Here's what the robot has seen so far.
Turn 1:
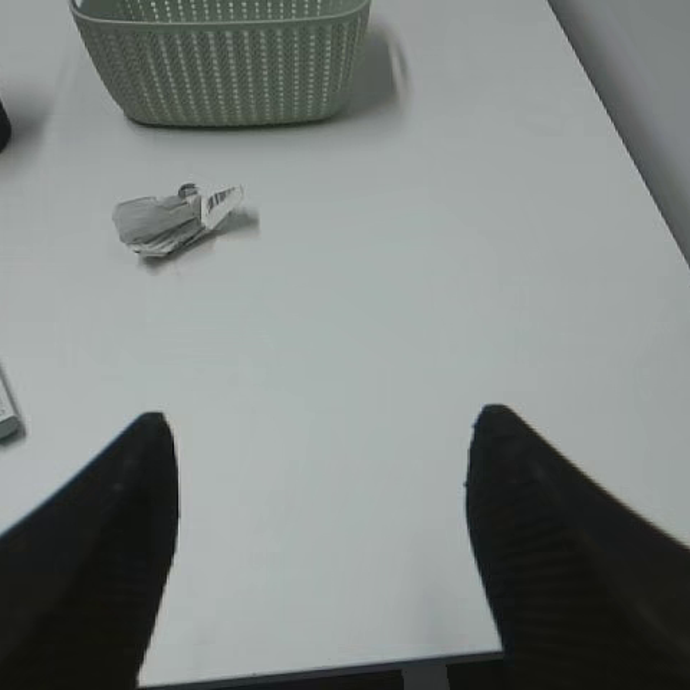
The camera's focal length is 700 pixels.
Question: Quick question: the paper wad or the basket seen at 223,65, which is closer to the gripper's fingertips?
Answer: paper wad

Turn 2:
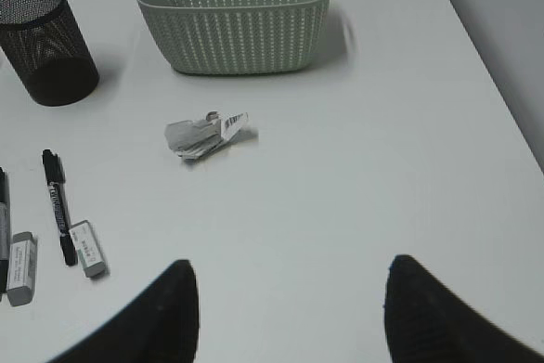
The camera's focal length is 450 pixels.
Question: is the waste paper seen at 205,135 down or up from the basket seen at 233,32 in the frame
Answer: down

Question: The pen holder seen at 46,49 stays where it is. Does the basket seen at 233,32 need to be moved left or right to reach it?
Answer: left

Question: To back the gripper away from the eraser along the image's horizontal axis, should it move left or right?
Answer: right

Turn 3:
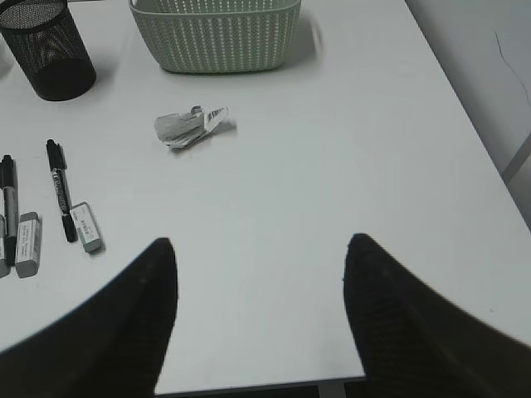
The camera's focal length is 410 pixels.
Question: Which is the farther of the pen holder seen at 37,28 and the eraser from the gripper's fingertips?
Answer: pen holder

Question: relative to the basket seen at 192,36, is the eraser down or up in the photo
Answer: down

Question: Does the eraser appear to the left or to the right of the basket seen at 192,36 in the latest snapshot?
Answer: left

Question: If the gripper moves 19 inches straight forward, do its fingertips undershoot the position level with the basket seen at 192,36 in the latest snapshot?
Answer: no

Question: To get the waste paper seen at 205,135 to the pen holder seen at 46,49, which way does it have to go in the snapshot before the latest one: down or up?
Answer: up

